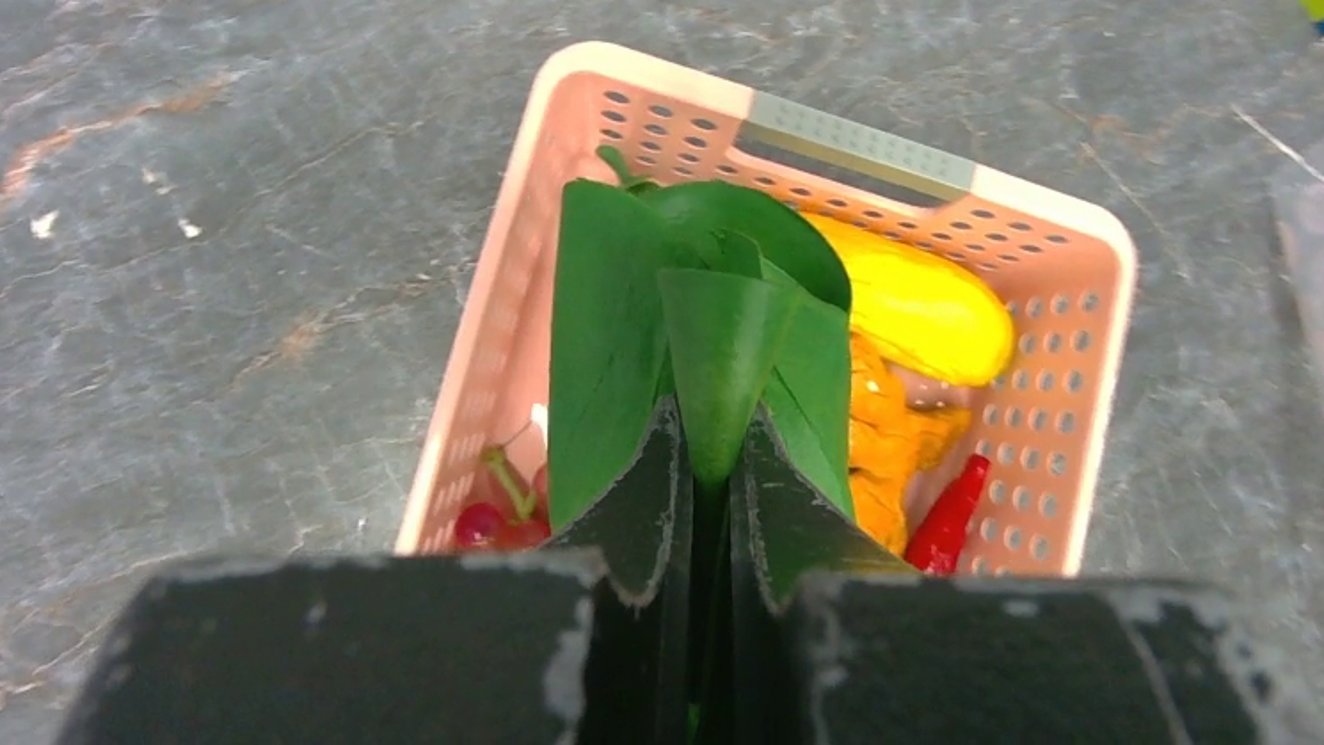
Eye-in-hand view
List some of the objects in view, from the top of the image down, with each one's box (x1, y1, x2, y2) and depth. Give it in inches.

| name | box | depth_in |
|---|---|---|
| pink plastic basket | [396, 43, 1136, 574] | 11.2 |
| yellow toy vegetable | [803, 213, 1015, 386] | 11.4 |
| yellow toy vegetable | [849, 332, 970, 557] | 11.7 |
| red chili pepper | [905, 455, 992, 574] | 11.9 |
| red cherry | [453, 501, 508, 549] | 10.7 |

